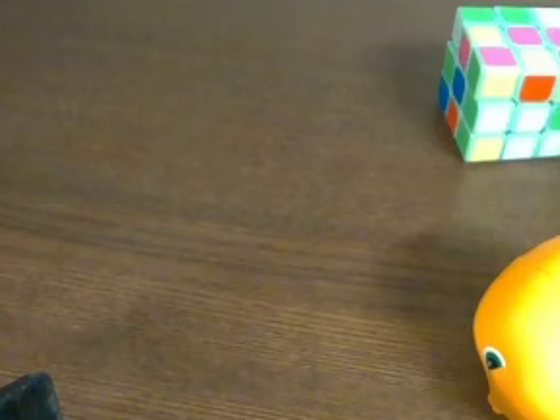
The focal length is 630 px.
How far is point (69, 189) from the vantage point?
0.308 metres

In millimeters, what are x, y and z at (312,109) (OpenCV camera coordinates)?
(18, -55, 342)

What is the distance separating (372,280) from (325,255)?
0.024 metres

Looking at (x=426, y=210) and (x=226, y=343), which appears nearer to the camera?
(x=226, y=343)

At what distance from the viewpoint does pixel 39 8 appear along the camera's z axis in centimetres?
41.8

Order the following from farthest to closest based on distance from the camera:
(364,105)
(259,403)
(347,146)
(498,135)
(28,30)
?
(28,30) > (364,105) > (347,146) > (498,135) > (259,403)

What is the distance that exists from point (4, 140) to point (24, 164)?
22 mm

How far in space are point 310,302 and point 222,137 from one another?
0.364ft

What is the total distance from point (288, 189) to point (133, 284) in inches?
3.21

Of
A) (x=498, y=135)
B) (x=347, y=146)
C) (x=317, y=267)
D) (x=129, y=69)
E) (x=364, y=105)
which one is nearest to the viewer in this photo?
(x=317, y=267)

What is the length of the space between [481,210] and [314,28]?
0.575ft

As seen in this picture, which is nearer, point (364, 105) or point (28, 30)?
point (364, 105)

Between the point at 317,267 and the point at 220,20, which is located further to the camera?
the point at 220,20

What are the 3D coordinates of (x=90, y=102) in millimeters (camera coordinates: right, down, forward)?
(-99, -58, 352)

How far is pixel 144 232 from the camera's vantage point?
11.34 inches

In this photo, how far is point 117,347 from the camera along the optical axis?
9.86 inches

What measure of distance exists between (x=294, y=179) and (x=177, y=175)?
0.182 feet

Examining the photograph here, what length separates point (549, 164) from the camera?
1.009 ft

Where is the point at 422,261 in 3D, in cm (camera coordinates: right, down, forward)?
(6.3, 2.2, 27.0)

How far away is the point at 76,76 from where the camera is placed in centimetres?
36.8

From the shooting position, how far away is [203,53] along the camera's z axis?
38.1 cm

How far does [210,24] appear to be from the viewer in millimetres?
403

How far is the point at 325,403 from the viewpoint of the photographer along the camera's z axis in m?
0.230
